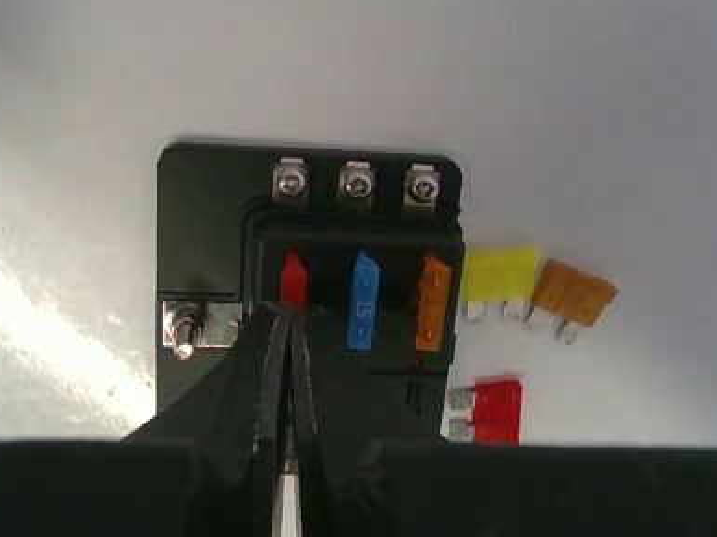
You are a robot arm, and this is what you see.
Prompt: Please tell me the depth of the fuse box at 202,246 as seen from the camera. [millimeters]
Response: 163 millimeters

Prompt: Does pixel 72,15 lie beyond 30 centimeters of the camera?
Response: Nope

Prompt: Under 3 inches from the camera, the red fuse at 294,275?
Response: Nope

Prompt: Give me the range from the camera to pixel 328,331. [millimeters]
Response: 126 millimeters

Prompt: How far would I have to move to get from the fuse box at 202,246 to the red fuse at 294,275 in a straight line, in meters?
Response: 0.03 meters

